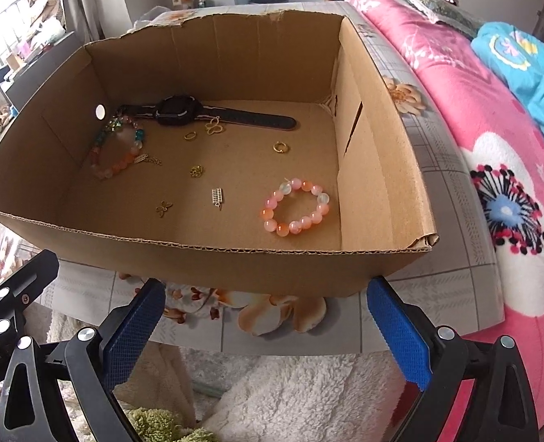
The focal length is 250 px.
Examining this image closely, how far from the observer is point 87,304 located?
14.9 cm

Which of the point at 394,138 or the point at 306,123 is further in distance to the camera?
the point at 306,123

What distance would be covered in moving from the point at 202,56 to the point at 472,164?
0.32 m

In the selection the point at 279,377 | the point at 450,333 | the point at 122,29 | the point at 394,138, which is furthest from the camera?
the point at 122,29

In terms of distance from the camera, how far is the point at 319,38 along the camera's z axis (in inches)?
7.53

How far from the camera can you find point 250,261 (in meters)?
0.09

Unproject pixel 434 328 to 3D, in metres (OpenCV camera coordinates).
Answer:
(0.056, 0.037, 0.068)

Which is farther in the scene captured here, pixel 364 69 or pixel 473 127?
pixel 473 127

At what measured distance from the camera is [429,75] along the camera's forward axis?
0.30 m

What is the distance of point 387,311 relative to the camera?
0.291ft

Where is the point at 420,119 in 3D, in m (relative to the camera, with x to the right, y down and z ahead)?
(0.167, -0.111, 0.228)

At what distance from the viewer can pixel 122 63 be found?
0.21 metres

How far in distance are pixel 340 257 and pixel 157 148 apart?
0.21 m

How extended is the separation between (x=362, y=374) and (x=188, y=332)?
13.9 cm

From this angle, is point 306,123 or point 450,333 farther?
point 306,123

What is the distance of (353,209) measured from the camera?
0.16m

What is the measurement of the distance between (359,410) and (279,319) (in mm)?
111

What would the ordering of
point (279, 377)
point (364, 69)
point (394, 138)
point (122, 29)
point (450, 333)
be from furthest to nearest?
point (122, 29), point (279, 377), point (364, 69), point (394, 138), point (450, 333)

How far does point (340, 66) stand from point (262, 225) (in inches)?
6.64

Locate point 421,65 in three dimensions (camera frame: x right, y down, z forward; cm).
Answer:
(26.1, -26.6, 31.6)

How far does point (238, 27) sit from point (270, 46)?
38 millimetres

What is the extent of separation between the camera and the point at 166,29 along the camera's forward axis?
18.1 centimetres

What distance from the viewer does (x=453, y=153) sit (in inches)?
8.01
